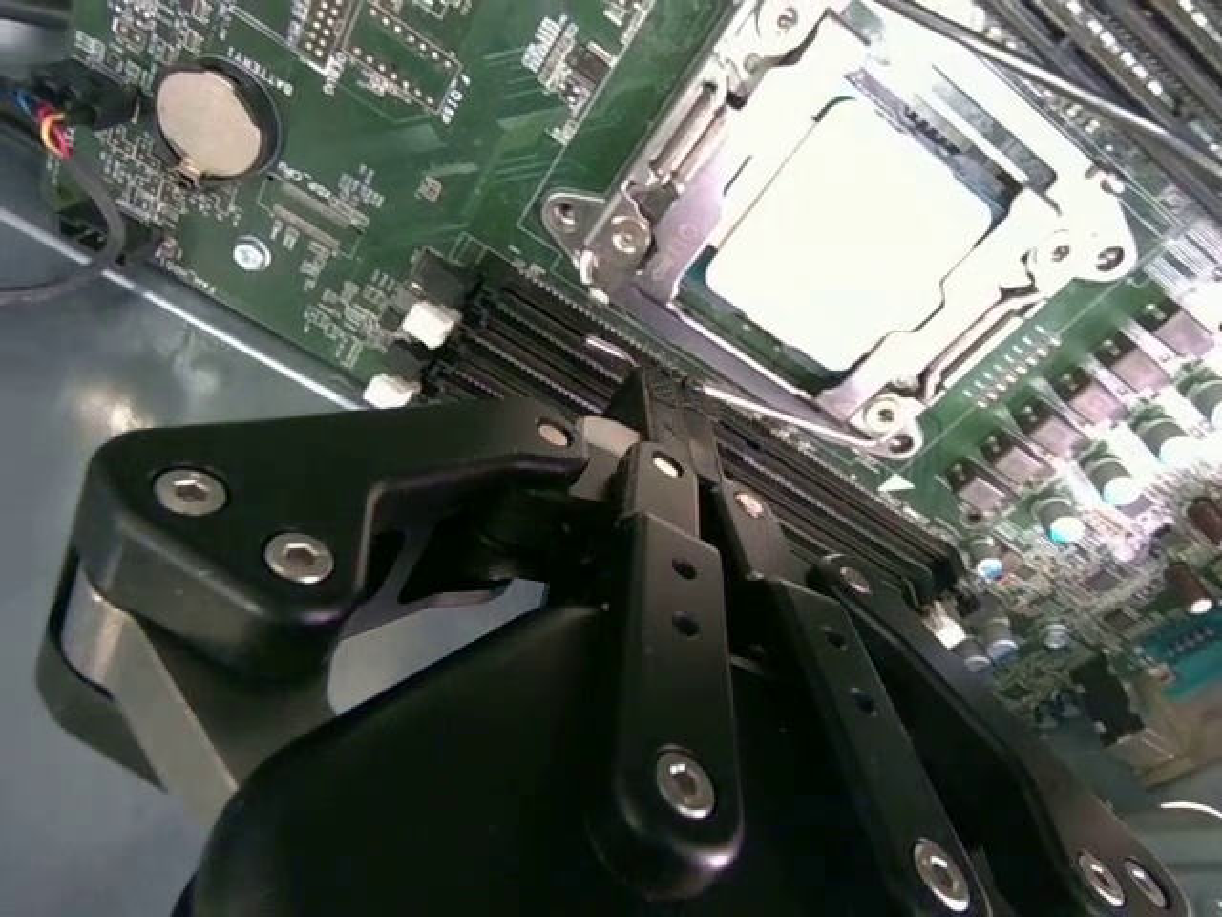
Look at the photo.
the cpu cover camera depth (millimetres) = 137
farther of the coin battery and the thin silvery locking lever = thin silvery locking lever
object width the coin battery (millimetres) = 23
